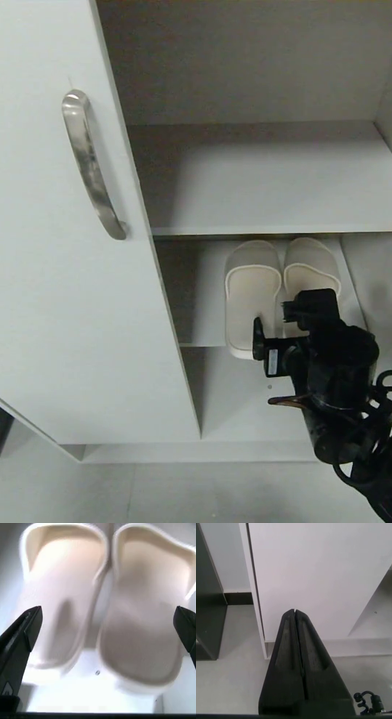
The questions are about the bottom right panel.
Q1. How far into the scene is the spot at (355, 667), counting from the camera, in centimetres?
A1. 61.2 cm

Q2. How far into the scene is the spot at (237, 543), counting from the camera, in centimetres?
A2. 51.9 cm

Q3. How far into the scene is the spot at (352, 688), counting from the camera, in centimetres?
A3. 57.7 cm

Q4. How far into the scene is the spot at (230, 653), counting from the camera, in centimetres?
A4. 59.7 cm

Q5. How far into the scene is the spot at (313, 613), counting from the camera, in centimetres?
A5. 41.3 cm

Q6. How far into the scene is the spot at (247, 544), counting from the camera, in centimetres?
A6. 26.0 cm

